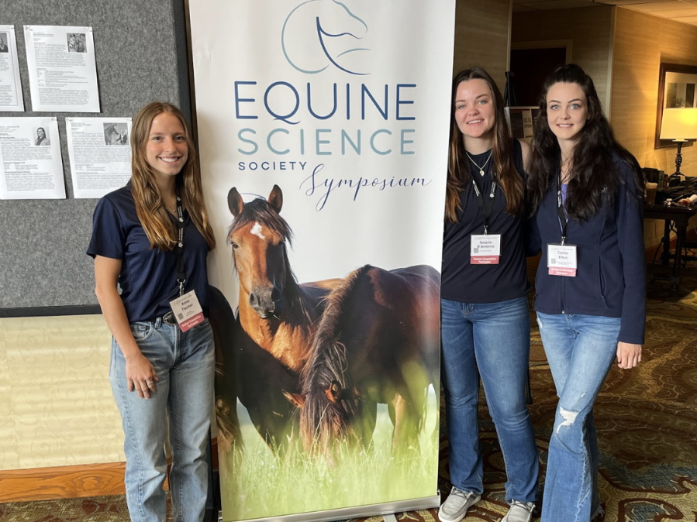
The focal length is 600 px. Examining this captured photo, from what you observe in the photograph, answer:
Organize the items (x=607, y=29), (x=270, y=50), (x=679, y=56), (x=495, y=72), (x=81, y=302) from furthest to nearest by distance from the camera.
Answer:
(x=679, y=56)
(x=607, y=29)
(x=495, y=72)
(x=81, y=302)
(x=270, y=50)

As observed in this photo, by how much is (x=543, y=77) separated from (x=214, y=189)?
4.89 metres

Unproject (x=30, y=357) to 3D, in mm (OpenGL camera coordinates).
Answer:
(-1186, -360, -2265)

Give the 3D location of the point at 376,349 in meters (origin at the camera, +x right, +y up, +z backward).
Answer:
(0.10, -0.30, -2.06)

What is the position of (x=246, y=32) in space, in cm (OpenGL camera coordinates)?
(-30, 67, -176)

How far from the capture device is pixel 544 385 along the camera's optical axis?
335cm

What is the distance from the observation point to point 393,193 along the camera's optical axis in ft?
6.45

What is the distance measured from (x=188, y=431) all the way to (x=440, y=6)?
155 centimetres

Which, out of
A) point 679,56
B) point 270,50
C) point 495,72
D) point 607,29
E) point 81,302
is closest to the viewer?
point 270,50

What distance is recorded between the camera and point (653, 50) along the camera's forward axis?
633cm

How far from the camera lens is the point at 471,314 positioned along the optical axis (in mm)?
2010

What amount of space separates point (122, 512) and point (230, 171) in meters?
1.39

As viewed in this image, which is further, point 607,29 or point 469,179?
point 607,29

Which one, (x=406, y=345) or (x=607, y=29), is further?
(x=607, y=29)

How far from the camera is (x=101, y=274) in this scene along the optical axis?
1648 millimetres

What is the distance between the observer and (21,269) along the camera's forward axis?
81.4 inches

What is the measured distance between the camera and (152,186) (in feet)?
5.53

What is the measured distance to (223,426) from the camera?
2.01 meters

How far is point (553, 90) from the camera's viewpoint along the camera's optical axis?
1.81m

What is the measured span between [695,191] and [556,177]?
4.50m

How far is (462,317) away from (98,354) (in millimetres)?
1366

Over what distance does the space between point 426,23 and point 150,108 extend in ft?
2.87

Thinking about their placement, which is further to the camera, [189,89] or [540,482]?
[540,482]
